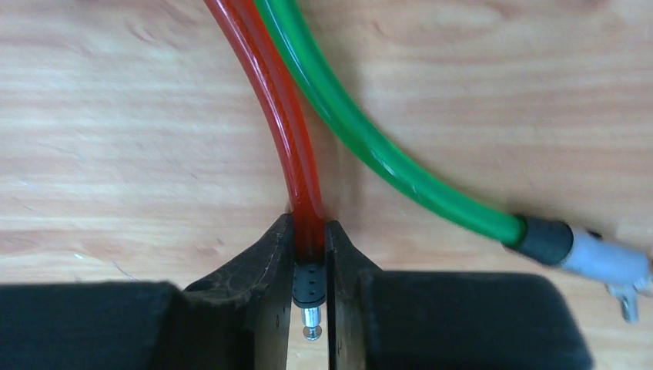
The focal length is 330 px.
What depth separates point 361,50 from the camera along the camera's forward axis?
11.9 cm

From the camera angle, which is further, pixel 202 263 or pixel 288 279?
pixel 202 263

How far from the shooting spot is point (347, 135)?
4.66 inches

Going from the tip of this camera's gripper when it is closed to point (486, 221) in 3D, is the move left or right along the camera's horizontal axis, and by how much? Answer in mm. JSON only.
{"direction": "right", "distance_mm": 72}

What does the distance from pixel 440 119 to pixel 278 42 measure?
0.224 ft

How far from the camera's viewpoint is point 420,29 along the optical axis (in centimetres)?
11.6

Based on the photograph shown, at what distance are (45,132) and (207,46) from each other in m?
0.08

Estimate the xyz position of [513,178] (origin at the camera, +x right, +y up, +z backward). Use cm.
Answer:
(8.2, 0.2, -14.2)

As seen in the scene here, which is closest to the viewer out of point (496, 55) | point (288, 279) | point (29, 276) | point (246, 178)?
point (288, 279)

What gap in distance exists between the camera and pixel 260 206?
0.483 ft

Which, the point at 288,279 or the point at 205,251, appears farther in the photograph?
the point at 205,251

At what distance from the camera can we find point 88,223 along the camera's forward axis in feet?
0.49

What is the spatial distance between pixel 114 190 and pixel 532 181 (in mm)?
182

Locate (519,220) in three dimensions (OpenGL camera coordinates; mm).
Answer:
(82, -15, -137)

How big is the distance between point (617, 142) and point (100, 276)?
244 millimetres

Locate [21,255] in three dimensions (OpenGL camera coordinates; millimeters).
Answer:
(-146, -35, -159)

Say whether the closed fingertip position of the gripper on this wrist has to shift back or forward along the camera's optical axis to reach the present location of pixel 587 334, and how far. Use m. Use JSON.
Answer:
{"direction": "forward", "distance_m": 0.035}

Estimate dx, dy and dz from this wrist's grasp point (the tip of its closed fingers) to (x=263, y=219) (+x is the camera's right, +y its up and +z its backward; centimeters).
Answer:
(-2.1, 0.2, -0.1)

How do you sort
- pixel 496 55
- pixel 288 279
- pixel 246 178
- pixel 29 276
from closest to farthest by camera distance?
1. pixel 288 279
2. pixel 496 55
3. pixel 246 178
4. pixel 29 276

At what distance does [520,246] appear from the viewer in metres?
0.14

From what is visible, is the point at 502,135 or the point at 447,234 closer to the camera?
the point at 502,135

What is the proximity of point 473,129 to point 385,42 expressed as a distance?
0.162 ft

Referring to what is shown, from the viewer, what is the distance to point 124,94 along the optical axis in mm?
125

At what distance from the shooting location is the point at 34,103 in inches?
4.99

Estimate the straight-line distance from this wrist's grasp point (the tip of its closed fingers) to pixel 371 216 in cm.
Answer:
2.8

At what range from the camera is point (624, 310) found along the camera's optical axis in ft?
0.57

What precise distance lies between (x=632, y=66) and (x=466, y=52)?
0.207ft
